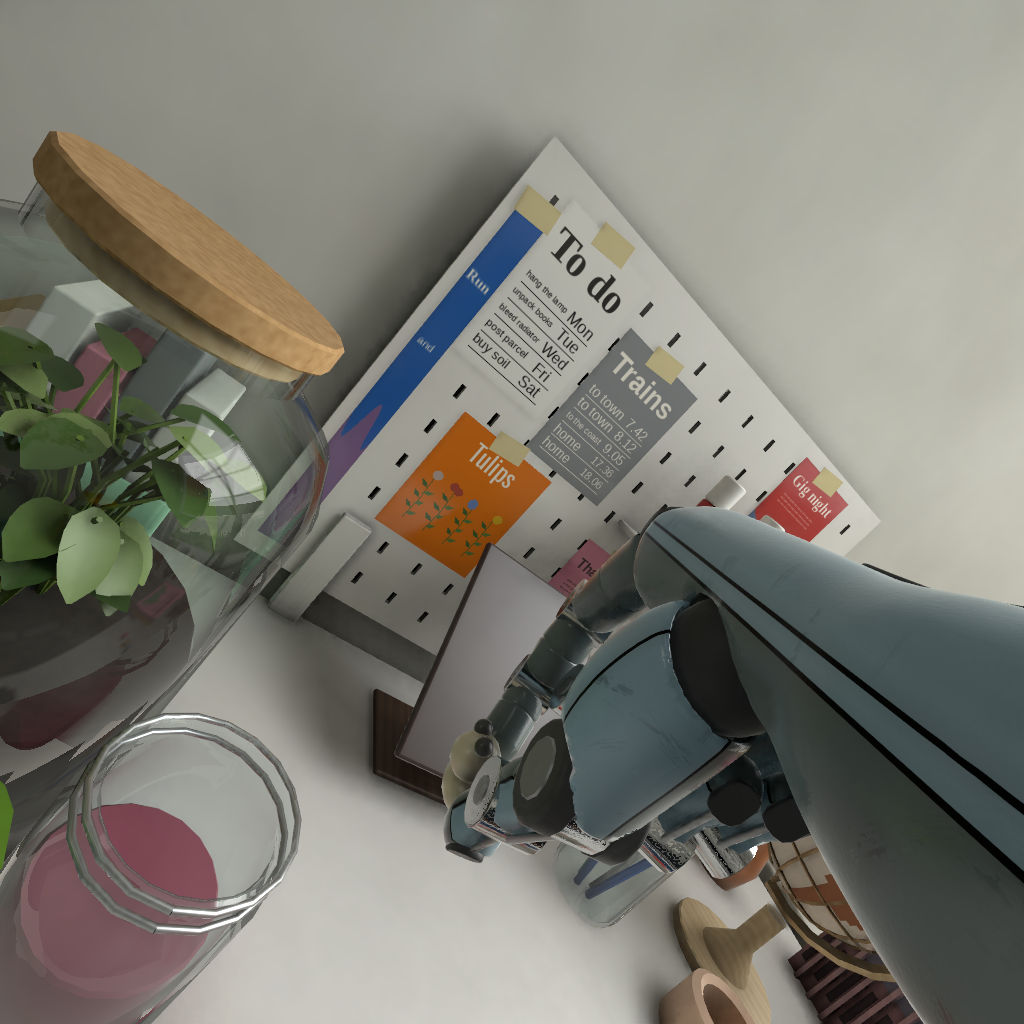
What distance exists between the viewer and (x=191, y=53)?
0.403 m

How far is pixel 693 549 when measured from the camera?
121 millimetres

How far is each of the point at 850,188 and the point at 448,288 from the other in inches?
15.09

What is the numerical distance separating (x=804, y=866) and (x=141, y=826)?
1.795 feet

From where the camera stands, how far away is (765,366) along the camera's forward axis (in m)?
0.592

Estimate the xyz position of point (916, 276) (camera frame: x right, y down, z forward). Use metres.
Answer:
(0.404, -0.235, 0.586)

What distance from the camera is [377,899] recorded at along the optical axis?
38.9 cm

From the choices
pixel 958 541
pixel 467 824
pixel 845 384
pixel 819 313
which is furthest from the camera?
pixel 958 541

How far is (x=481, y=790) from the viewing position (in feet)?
0.502

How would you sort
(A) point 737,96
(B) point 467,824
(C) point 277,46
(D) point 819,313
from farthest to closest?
(D) point 819,313
(A) point 737,96
(C) point 277,46
(B) point 467,824

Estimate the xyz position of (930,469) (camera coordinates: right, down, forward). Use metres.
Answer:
(0.493, -0.050, 0.692)

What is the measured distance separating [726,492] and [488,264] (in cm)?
29.5

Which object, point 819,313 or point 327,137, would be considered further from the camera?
point 819,313

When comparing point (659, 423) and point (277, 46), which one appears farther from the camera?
point (659, 423)

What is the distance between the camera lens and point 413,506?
544 mm

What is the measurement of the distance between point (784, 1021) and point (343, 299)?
33.30 inches

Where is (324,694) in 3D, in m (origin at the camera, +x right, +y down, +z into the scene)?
(-0.163, 0.159, 0.511)

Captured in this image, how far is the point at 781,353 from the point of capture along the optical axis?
59.0 centimetres

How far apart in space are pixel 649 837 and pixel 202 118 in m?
0.520

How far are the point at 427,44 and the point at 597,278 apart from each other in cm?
20.8

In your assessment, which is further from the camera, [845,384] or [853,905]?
[845,384]

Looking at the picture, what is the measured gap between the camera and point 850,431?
0.646 meters

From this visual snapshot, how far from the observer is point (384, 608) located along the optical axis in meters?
0.583
